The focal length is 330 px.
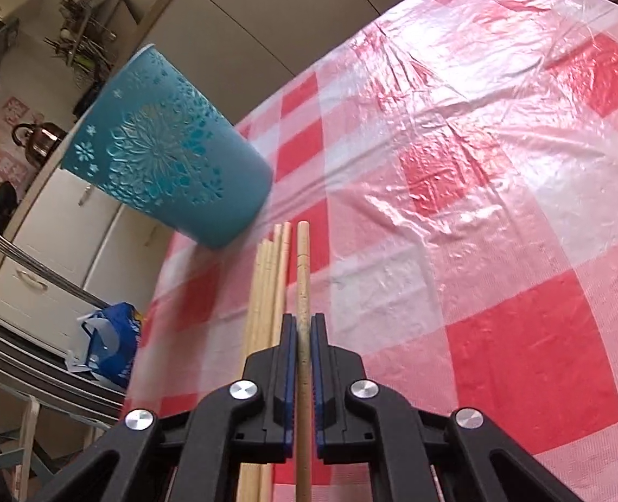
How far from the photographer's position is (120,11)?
1.22 meters

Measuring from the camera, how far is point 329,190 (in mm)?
225

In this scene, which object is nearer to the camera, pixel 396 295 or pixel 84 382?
pixel 396 295

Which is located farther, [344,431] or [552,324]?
[552,324]

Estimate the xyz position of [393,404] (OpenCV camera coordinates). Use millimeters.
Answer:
(21, 38, 74)

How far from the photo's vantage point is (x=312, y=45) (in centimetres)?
94.0

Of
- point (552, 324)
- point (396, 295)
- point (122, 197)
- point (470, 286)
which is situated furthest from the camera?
point (122, 197)

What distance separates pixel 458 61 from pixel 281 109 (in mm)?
231

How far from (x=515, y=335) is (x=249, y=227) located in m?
0.22

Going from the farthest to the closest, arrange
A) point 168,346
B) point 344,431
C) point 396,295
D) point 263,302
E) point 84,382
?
point 84,382
point 168,346
point 263,302
point 396,295
point 344,431

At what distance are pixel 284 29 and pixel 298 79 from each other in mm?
704

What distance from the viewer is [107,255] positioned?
1165mm

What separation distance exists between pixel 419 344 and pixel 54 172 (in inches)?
56.43

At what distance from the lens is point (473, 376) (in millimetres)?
103

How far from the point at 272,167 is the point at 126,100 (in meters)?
0.15

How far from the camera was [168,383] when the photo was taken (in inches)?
9.38

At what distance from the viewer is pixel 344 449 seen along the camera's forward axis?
6.7 cm

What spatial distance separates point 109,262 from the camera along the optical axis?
45.93 inches

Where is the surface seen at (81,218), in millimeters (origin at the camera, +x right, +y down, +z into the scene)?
(-904, -122, 1099)

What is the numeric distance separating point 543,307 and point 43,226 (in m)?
1.40

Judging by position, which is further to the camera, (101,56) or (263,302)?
(101,56)

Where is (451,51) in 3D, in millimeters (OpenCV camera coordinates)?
(110, -151, 205)

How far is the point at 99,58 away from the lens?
1.35 m
